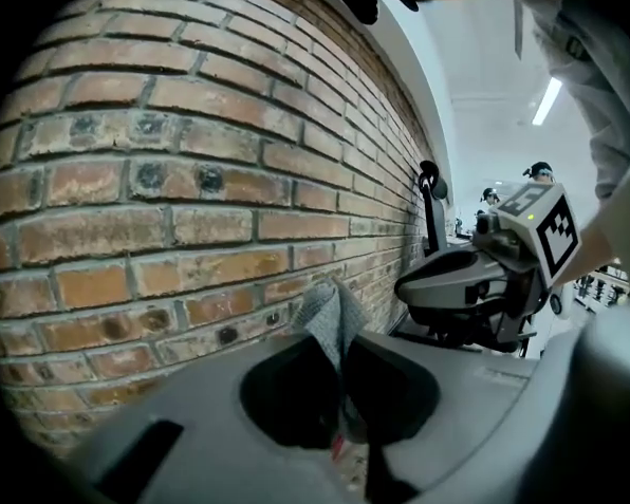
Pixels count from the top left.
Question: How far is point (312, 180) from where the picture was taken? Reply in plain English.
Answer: 29.8 centimetres or so.

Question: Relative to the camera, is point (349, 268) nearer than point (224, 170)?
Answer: No.

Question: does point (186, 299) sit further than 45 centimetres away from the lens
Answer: No.

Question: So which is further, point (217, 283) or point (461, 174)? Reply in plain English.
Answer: Farther: point (461, 174)

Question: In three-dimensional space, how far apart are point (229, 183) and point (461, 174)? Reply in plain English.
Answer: 406.9 centimetres or so.

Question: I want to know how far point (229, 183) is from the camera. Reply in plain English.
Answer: 20.2 centimetres, roughly.

